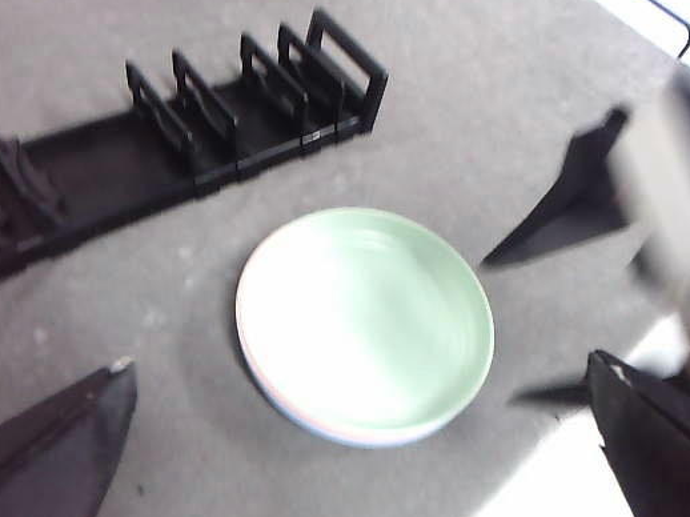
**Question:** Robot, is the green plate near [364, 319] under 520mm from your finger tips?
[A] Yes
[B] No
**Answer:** A

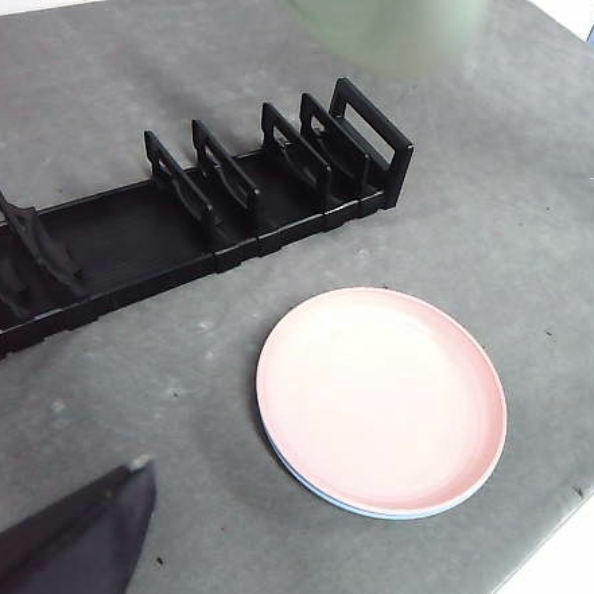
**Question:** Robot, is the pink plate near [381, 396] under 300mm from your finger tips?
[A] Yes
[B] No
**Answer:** B

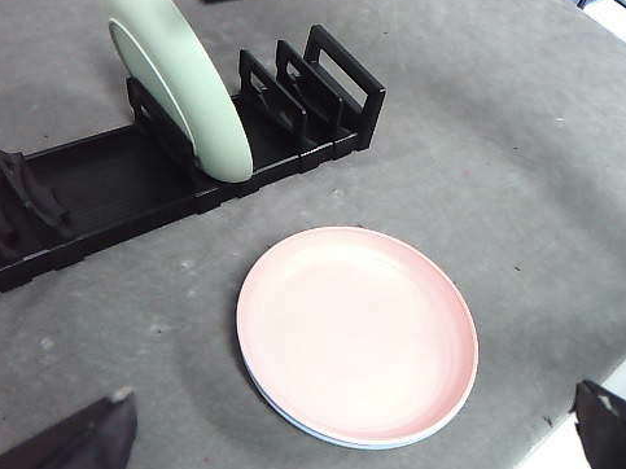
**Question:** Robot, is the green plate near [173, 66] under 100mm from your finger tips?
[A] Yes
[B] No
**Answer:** B

